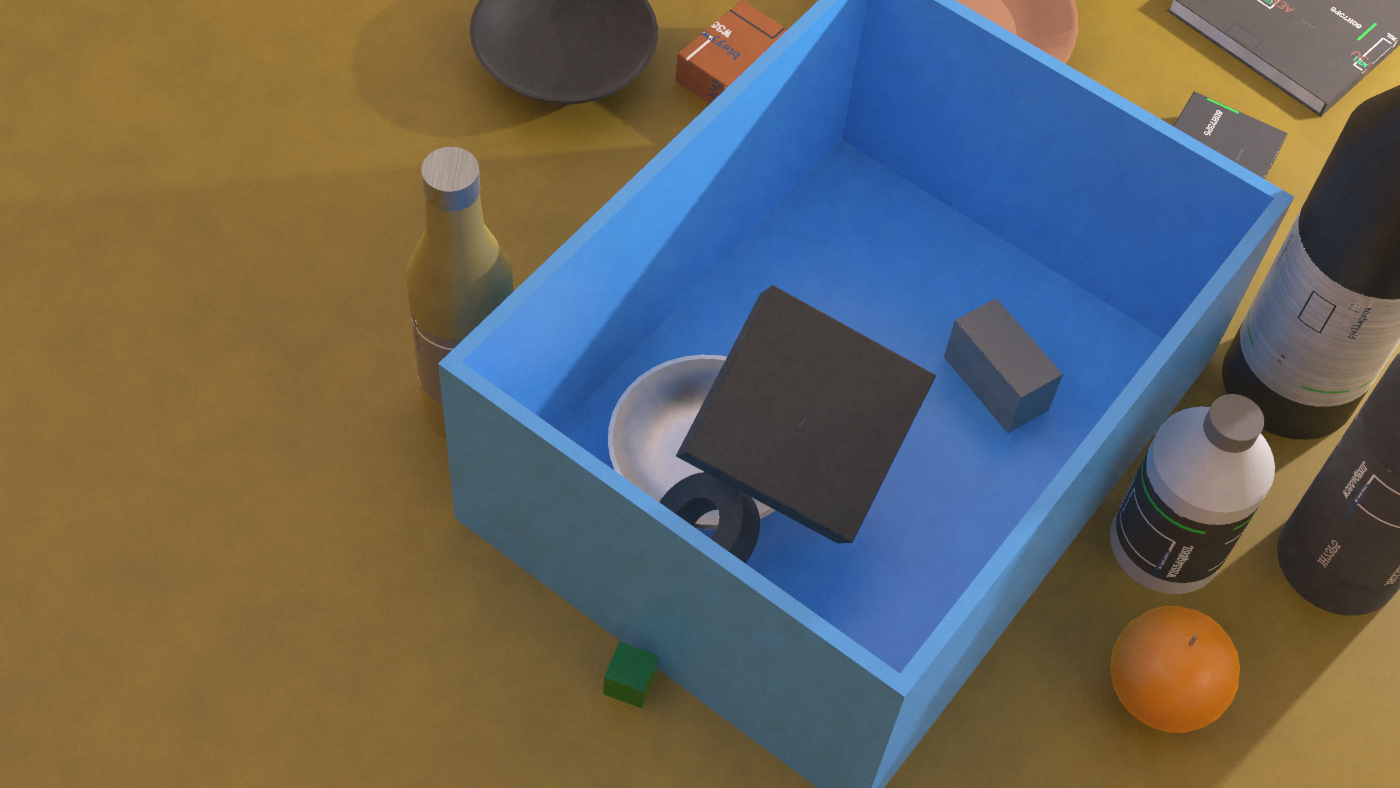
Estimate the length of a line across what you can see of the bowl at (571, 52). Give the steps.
True span: about 12.4 cm
Edge pixels: (475, 52), (653, 52)
Span in pixels = 653 - 475 = 178 px
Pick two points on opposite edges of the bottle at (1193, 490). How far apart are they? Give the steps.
True span: about 6.7 cm
Edge pixels: (1141, 464), (1250, 519)
Span in pixels = sqrt((1250 - 1141)^2 + (519 - 464)^2) = 122 px
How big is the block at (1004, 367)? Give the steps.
True span: about 7.8 cm
Edge pixels: (962, 317), (1042, 412)
Span in pixels = sqrt((1042 - 962)^2 + (412 - 317)^2) = 124 px
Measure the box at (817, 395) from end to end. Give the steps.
True span: about 10.9 cm
Edge pixels: (761, 501), (853, 329)
Span in pixels = sqrt((853 - 761)^2 + (501 - 329)^2) = 195 px
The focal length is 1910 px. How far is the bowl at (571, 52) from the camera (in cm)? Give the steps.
Distance from the camera = focal length * true span / span in pixels = 1910 * 12.4 / 178 = 133.1 cm
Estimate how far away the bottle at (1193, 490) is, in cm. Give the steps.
Distance from the camera = focal length * true span / span in pixels = 1910 * 6.7 / 122 = 104.9 cm
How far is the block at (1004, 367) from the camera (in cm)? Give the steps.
Distance from the camera = focal length * true span / span in pixels = 1910 * 7.8 / 124 = 120.1 cm
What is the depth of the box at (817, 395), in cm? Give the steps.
Distance from the camera = focal length * true span / span in pixels = 1910 * 10.9 / 195 = 106.8 cm
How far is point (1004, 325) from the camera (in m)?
1.194
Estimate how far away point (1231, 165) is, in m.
1.112
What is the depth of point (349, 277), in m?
1.241
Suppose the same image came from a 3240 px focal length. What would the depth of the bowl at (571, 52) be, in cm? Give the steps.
Distance from the camera = focal length * true span / span in pixels = 3240 * 12.4 / 178 = 225.7 cm
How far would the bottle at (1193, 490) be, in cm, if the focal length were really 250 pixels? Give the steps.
Distance from the camera = focal length * true span / span in pixels = 250 * 6.7 / 122 = 13.7 cm
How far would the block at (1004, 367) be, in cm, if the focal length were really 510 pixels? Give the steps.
Distance from the camera = focal length * true span / span in pixels = 510 * 7.8 / 124 = 32.1 cm
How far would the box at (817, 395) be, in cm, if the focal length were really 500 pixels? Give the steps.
Distance from the camera = focal length * true span / span in pixels = 500 * 10.9 / 195 = 27.9 cm
